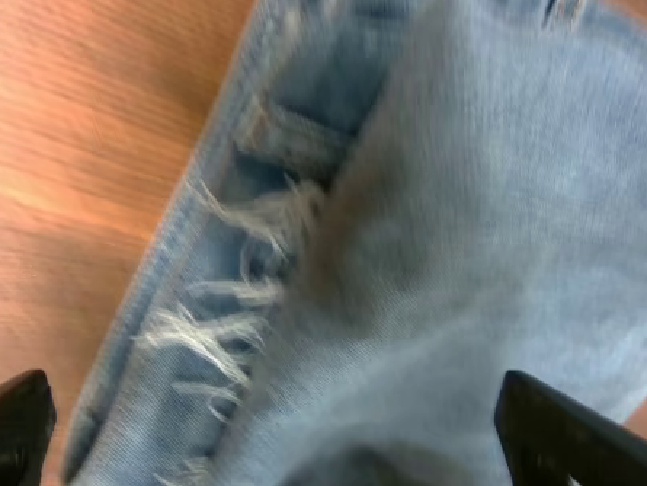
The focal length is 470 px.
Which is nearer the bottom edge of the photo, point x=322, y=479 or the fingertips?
point x=322, y=479
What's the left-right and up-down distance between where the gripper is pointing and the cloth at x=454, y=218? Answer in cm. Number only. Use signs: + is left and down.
(-6.3, -0.1)
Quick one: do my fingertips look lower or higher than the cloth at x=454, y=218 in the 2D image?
lower
